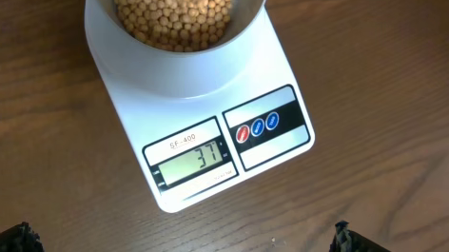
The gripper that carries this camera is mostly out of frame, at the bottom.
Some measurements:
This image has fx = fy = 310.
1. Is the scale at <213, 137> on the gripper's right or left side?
right
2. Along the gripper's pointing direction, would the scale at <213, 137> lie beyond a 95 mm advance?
yes
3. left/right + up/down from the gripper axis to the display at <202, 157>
13 mm to the right and 57 mm down
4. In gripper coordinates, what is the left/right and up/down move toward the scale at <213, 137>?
23 mm to the right and 42 mm down
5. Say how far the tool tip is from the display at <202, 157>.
166 mm
